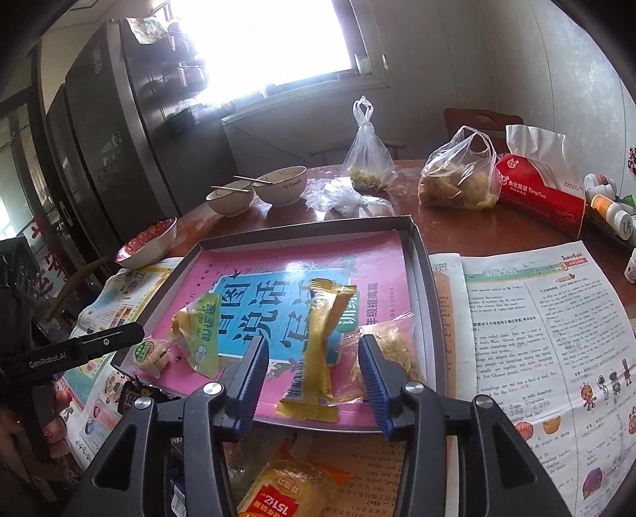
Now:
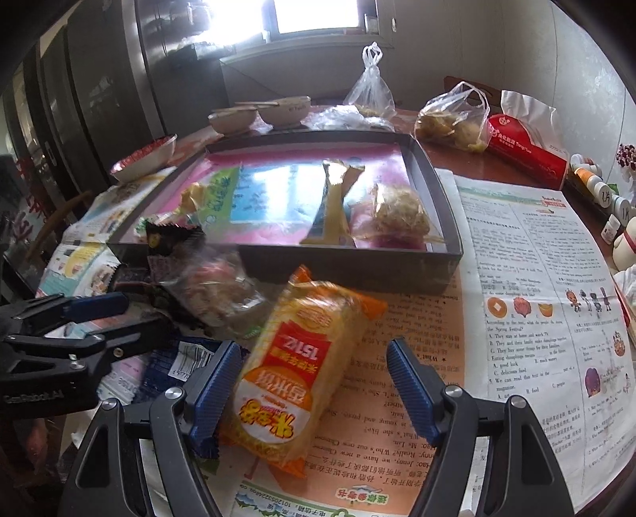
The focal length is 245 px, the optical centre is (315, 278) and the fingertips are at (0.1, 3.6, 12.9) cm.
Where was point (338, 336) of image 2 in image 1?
[306, 500]
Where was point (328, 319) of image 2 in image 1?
[297, 488]
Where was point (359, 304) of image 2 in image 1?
[327, 476]
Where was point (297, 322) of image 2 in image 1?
[275, 486]
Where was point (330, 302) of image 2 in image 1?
[301, 475]
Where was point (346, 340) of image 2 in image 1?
[315, 501]
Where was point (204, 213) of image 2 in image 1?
[194, 343]
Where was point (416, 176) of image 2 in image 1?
[417, 275]
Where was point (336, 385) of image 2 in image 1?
out of view
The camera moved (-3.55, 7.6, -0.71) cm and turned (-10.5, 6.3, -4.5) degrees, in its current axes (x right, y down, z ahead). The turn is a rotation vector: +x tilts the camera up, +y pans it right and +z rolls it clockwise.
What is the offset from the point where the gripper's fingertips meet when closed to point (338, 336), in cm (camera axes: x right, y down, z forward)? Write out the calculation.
In image 1: (306, 500)
Lens distortion: too large to triangulate
Estimated depth ≈ 12.2 cm
Right of the camera = (x − centre x) × depth / focal length = (338 − 315) × 12.2 / 245 = 1.1 cm
Down from the camera = (y − centre y) × depth / focal length = (336 − 278) × 12.2 / 245 = 2.9 cm
From the fingertips = (right, down, depth) − fingertips = (1.1, 2.9, 12.2) − (0.1, 3.6, 12.9) = (1.0, -0.7, -0.7) cm
Between the fingers? yes
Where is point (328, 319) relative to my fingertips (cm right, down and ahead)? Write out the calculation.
In image 1: (297, 488)
Lens distortion: too large to triangulate
Estimated depth ≈ 12.5 cm
Right of the camera = (x − centre x) × depth / focal length = (328 − 315) × 12.5 / 245 = 0.7 cm
Down from the camera = (y − centre y) × depth / focal length = (319 − 278) × 12.5 / 245 = 2.1 cm
From the fingertips = (right, down, depth) − fingertips = (0.7, 2.1, 12.5) − (0.1, 3.6, 12.9) = (0.6, -1.5, -0.4) cm
Between the fingers? maybe
